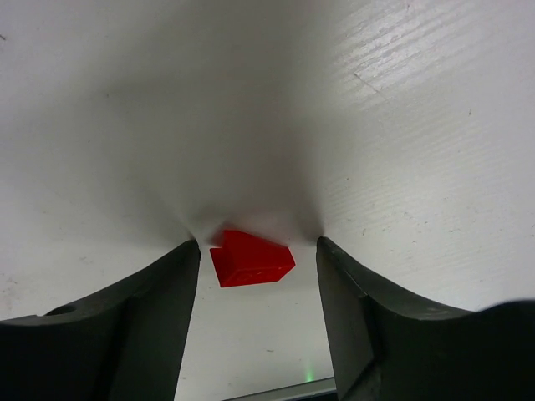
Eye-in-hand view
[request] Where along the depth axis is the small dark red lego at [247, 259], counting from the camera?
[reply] 14 centimeters
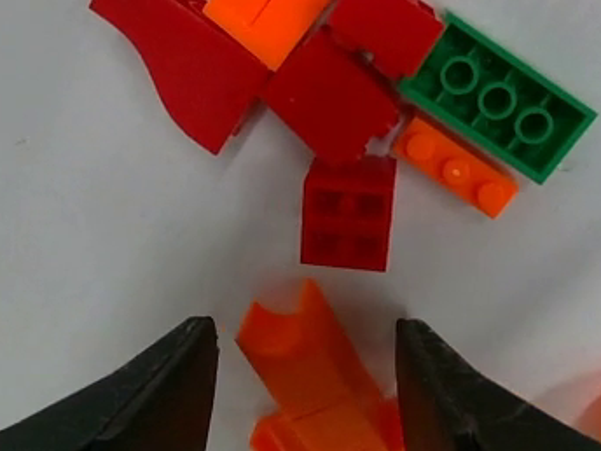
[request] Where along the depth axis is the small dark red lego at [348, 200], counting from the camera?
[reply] 12 centimeters
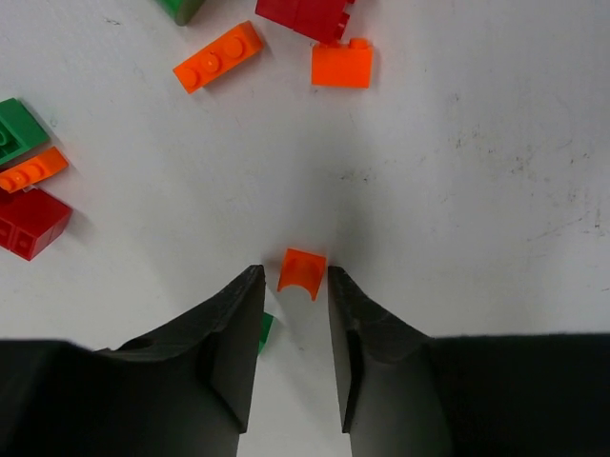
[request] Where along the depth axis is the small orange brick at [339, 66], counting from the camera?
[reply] 10 centimeters
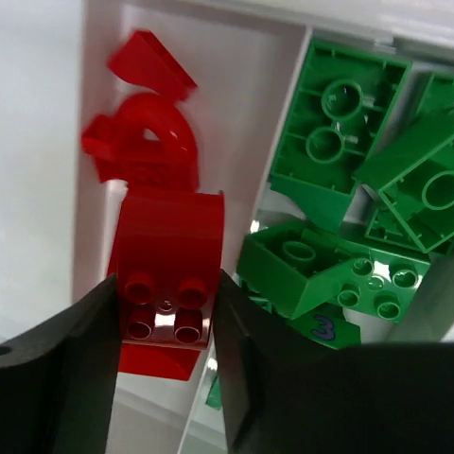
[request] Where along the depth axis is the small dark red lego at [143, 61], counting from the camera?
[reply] 15 centimeters
